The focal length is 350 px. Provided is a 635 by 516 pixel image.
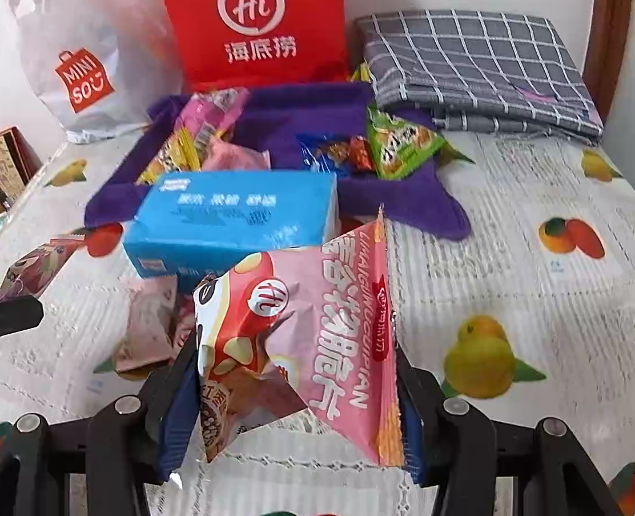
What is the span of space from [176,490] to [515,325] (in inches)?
10.16

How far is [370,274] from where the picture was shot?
0.103 meters

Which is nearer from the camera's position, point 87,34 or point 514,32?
point 87,34

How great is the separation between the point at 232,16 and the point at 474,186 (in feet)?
1.145

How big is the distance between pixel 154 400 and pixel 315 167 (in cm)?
26.8

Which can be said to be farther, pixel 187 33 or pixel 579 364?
pixel 187 33

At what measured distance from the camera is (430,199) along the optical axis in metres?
0.281

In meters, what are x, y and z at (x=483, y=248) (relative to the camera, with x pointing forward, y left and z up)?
(0.276, -0.142, 0.007)

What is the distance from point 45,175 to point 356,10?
55.7 cm

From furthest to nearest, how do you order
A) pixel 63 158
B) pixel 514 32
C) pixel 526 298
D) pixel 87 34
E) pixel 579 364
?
pixel 63 158, pixel 514 32, pixel 87 34, pixel 526 298, pixel 579 364

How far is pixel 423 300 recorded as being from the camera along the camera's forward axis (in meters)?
0.251

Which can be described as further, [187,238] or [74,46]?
[74,46]

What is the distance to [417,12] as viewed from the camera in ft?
1.403

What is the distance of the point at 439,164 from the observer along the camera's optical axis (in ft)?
1.136

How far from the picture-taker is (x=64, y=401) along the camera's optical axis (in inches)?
8.08

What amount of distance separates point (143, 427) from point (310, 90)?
437 millimetres

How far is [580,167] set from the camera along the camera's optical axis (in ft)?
1.121

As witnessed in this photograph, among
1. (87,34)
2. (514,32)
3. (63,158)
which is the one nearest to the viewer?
(87,34)

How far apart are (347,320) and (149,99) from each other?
486 millimetres

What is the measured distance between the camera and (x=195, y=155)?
0.316m

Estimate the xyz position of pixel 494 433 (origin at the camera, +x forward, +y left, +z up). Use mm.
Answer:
(67, -41, -40)

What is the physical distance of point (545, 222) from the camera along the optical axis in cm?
28.8

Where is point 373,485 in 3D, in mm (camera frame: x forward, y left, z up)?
(172, -35, -132)
